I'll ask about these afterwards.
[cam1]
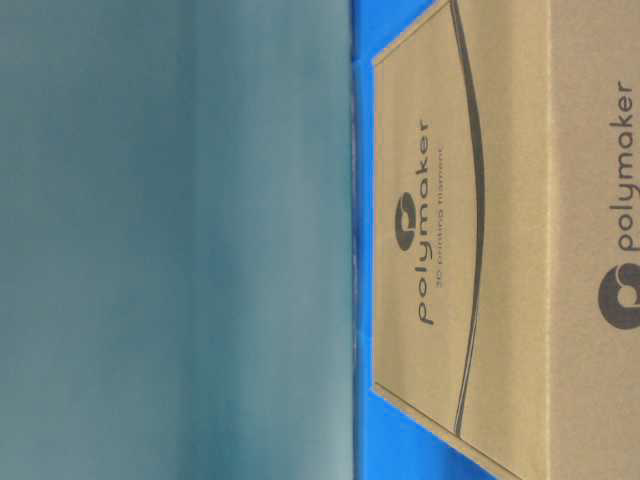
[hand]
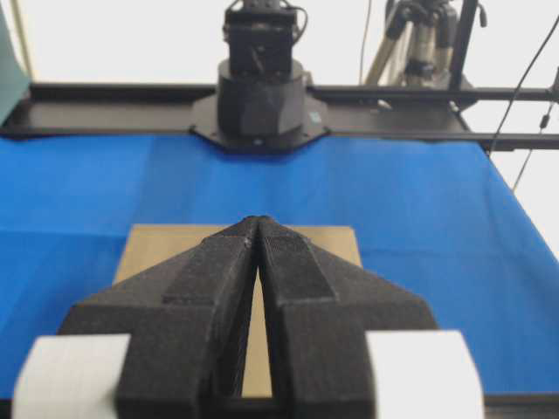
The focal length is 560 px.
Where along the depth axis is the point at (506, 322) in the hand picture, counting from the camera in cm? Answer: 47.4
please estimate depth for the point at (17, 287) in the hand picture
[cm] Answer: 50.4
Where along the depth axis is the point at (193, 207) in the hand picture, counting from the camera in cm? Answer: 62.8
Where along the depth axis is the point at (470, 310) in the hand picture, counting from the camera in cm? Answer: 48.7
